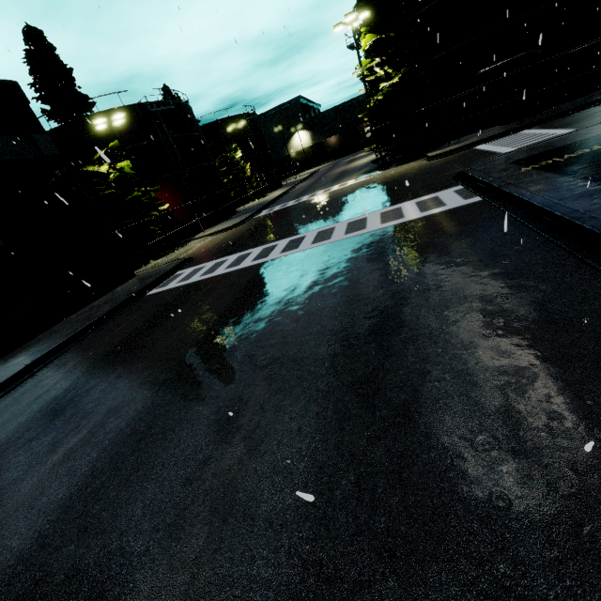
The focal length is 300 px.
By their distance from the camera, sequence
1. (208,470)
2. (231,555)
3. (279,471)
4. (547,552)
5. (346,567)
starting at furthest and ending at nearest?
(208,470) → (279,471) → (231,555) → (346,567) → (547,552)

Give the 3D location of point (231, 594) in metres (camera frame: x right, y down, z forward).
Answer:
(-0.60, 2.57, 2.62)

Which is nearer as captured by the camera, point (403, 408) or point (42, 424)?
point (403, 408)

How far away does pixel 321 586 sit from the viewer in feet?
8.07

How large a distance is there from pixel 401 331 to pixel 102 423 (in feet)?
19.2

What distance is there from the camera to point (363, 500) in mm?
2920

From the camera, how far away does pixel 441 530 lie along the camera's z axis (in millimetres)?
2508

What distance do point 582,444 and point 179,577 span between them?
394 cm

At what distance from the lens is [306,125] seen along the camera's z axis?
72.9 m

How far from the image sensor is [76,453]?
5238 millimetres

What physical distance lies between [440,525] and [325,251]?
29.0 feet

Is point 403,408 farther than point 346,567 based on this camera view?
Yes

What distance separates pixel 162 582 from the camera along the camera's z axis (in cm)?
290

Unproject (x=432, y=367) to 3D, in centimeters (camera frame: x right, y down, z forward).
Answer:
(181, 92, 411)

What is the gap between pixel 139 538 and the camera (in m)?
3.40

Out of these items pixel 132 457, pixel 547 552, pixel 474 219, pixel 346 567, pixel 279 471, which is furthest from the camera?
pixel 474 219

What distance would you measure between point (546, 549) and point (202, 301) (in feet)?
32.4

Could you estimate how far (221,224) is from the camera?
29.4 metres

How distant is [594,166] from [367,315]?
7.76 metres

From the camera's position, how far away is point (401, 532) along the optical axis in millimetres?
2588

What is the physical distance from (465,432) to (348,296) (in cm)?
405

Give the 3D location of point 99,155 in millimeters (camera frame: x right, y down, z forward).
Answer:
(-15962, -11497, 23812)
